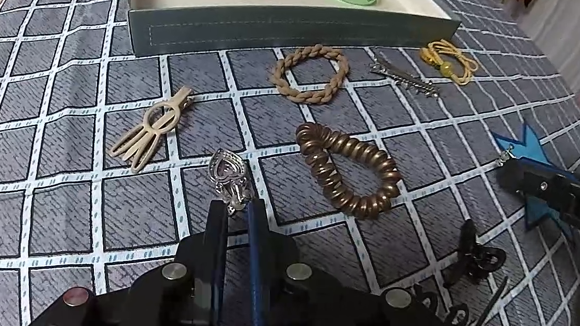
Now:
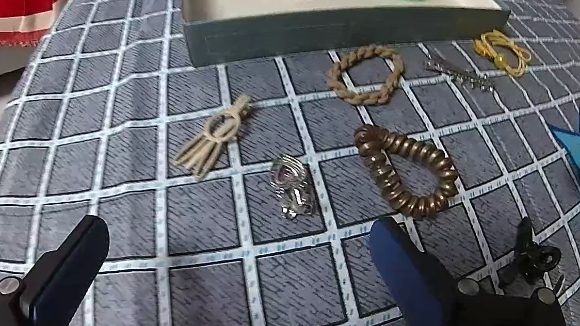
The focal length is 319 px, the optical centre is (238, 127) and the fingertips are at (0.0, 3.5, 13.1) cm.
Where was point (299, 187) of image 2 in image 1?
[239, 183]
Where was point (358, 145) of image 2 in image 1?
[300, 142]
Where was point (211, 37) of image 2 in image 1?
[155, 27]
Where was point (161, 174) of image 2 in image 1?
[98, 165]
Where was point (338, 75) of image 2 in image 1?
[282, 72]
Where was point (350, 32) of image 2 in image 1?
[296, 30]
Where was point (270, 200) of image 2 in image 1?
[209, 196]
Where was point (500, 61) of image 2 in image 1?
[446, 69]
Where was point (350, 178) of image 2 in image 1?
[290, 176]
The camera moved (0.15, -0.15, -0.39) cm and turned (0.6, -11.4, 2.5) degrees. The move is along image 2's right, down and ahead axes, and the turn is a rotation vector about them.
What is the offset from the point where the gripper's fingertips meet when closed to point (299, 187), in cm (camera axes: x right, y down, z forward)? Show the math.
Match in image 1: (239, 183)
Lens distortion: small
Corrected for the turn = (239, 183) rotated by (-0.6, 11.4, -2.5) degrees = (306, 186)
Shift in x = 306 - 299 = 7 px, too small to triangulate
Depth by eye ~ 15.1 cm
Right of the camera = (x - centre x) * depth / focal length = (299 - 238) * 15.1 / 319 = 2.9 cm
Down from the camera = (y - centre y) * depth / focal length = (187 - 127) * 15.1 / 319 = 2.8 cm
Offset = (right, down, depth) - fingertips = (2.9, 2.8, 15.1) - (0.0, 3.5, 13.1) = (2.9, -0.7, 2.0) cm
Would closing now pinch that exact spot? no
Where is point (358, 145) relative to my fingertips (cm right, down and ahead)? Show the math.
Match in image 1: (300, 142)
Lens distortion: too large to triangulate
Depth by eye ~ 14.5 cm
Right of the camera ~ 5.8 cm
Down from the camera ~ 0.8 cm
Offset = (right, down, depth) - fingertips = (5.8, 0.8, 14.5) - (0.0, 3.5, 13.1) = (5.8, -2.7, 1.4) cm
Would closing now pinch that exact spot? no
